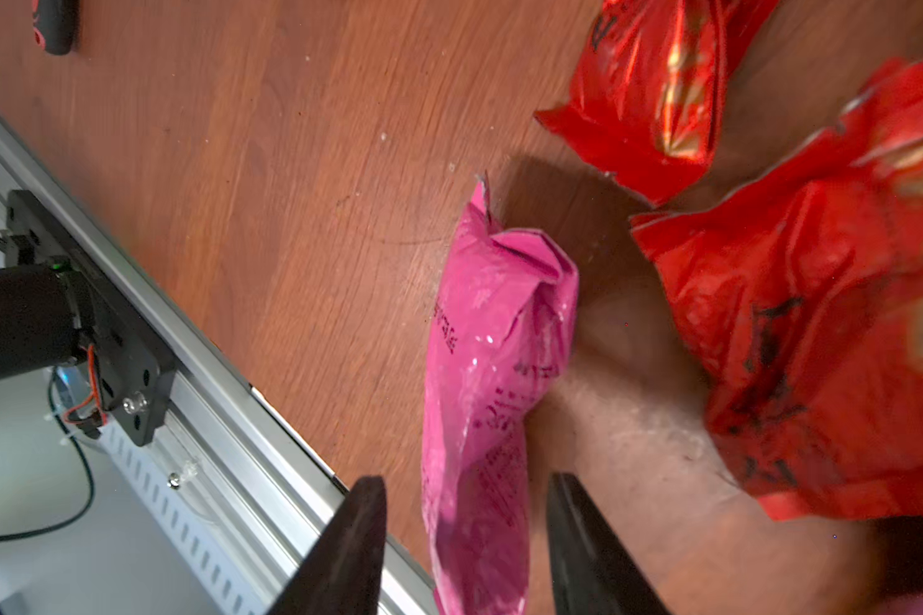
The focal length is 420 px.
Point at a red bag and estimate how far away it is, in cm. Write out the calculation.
Pixel: (876, 411)
Opposite edges: (792, 155), (900, 513)
Span in pixels = √((900 - 792)² + (513 - 155)²) = 374 px
Real span ≈ 7.7 cm
Depth = focal length × real span / span in pixels = 420 × 7.7 / 374 = 8.6 cm
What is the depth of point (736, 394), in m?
0.086
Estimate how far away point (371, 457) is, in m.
0.187
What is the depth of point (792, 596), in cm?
11.8
